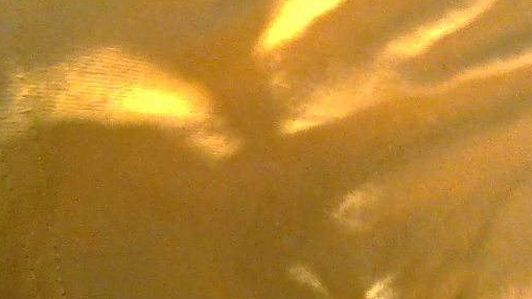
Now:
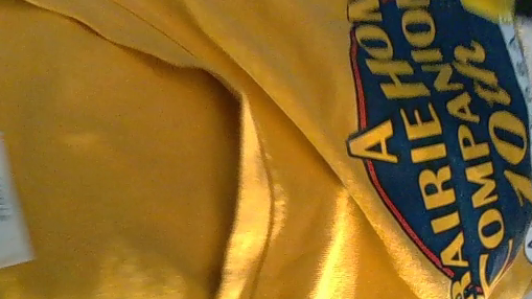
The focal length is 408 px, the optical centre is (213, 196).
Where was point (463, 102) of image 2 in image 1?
out of view
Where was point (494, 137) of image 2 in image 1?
out of view
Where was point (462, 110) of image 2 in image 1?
out of view
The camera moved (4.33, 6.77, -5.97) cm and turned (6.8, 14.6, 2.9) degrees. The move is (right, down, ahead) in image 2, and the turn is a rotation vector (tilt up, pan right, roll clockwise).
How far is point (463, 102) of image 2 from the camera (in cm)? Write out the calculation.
In image 1: out of view, so can't triangulate
Depth: about 19.1 cm
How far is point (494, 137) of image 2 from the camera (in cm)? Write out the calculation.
In image 1: out of view, so can't triangulate
Depth: about 19.6 cm
